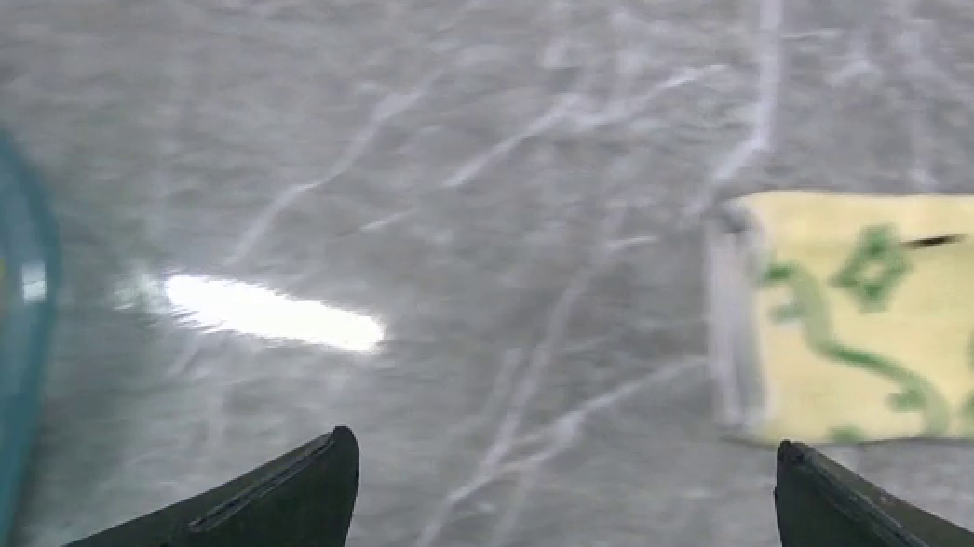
Counting only the direction the gripper points, the pale yellow frog towel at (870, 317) is ahead of the jaw tips by 187 mm.
Relative to the end effector, the pale yellow frog towel falls on the right.
